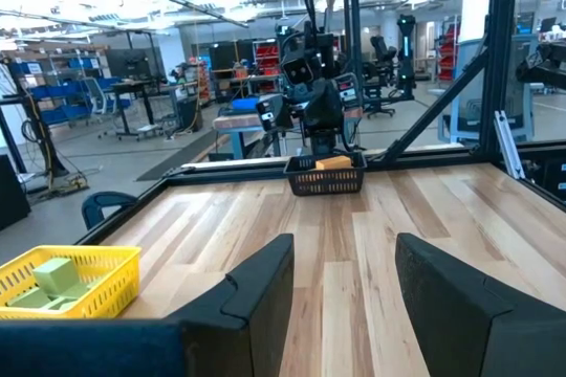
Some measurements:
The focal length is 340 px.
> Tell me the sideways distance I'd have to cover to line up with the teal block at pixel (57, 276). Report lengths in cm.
left: 31.4
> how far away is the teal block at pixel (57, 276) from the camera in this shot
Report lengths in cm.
38.8
